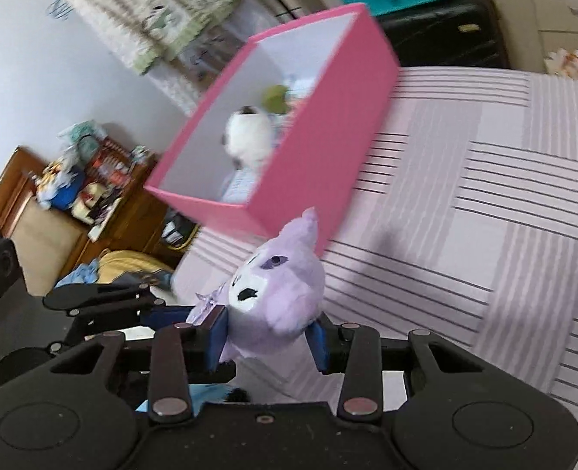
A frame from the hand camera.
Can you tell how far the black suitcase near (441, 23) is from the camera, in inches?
Somewhere near 24.3 inches.
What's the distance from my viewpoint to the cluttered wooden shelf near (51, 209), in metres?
1.205 metres.
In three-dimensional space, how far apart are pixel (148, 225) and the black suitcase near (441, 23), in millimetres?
1332 millimetres
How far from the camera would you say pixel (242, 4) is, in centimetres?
Depth: 105.5 centimetres.
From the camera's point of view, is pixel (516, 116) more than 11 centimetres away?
Yes
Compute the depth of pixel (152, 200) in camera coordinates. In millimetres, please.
Somewhere near 1321 millimetres.
